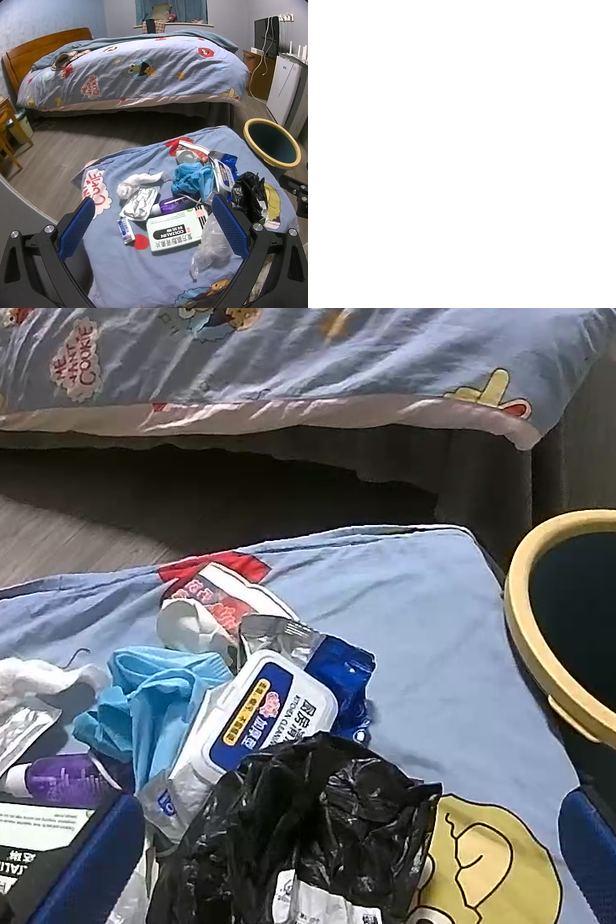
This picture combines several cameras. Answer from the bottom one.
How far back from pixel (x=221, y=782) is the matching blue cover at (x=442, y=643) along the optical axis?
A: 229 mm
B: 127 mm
B: 127 mm
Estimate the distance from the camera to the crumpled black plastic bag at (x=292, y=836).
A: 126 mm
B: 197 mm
B: 197 mm
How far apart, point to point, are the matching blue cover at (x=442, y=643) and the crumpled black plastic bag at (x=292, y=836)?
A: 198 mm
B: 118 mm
A: 198 mm
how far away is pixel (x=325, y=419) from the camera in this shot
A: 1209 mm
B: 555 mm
B: 555 mm
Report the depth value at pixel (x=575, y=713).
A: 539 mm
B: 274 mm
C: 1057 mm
B: 274 mm
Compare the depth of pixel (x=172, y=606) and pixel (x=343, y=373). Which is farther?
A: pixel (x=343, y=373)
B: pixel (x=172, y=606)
A: pixel (x=343, y=373)
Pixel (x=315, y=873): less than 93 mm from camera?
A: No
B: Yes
A: No
